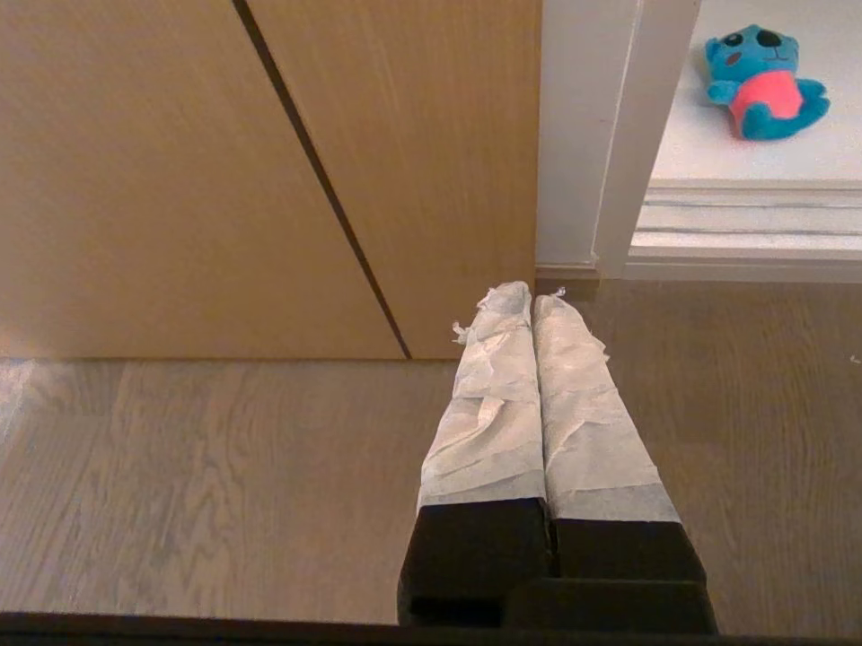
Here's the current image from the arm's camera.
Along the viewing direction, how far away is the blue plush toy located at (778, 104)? 27.7 in.
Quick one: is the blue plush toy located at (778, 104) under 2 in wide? No.
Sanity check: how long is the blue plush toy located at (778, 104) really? 6.0 in.
